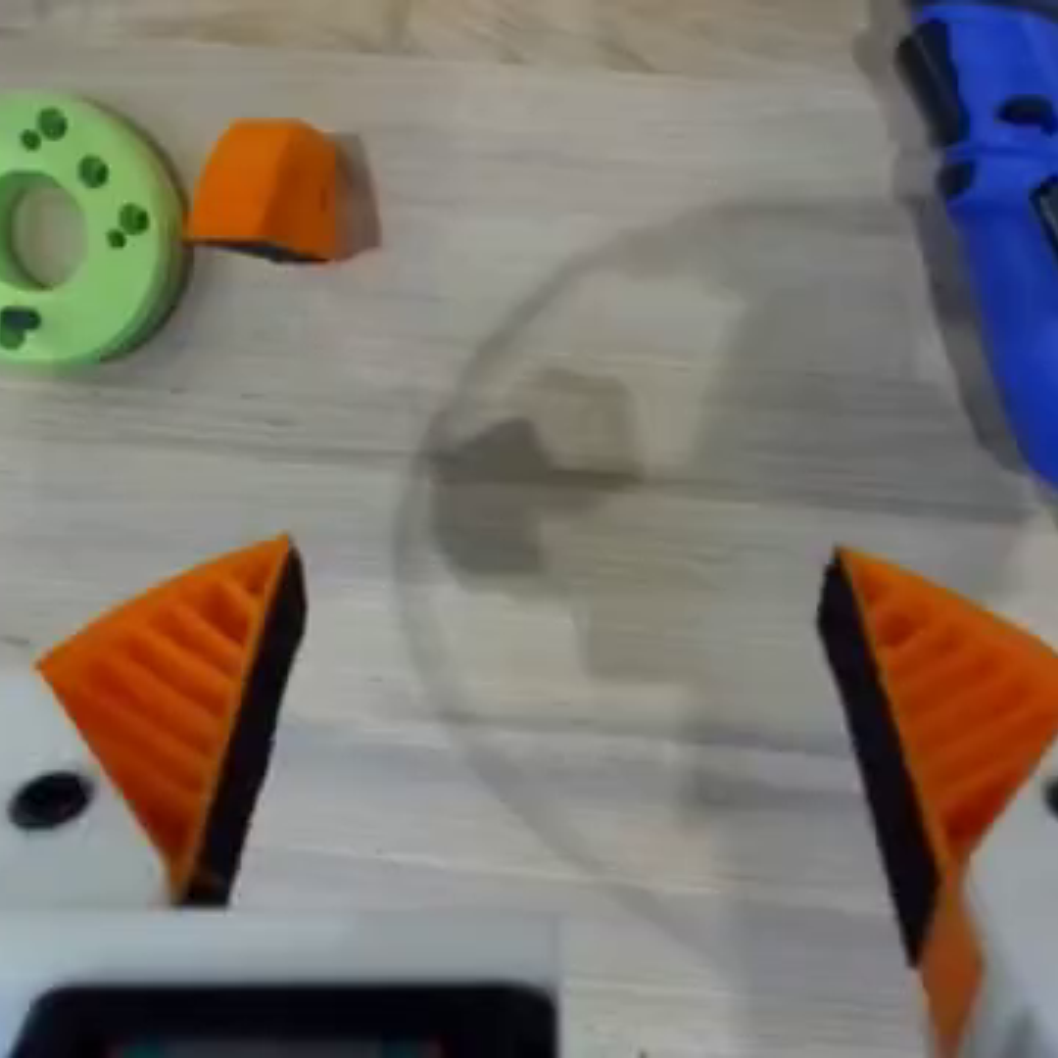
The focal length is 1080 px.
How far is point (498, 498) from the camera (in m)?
0.375
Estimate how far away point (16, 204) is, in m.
0.365
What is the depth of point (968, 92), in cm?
31.2
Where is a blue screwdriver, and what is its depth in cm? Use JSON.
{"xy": [997, 57], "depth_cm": 30.8}
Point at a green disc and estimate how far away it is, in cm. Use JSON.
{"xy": [24, 142], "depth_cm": 34.4}
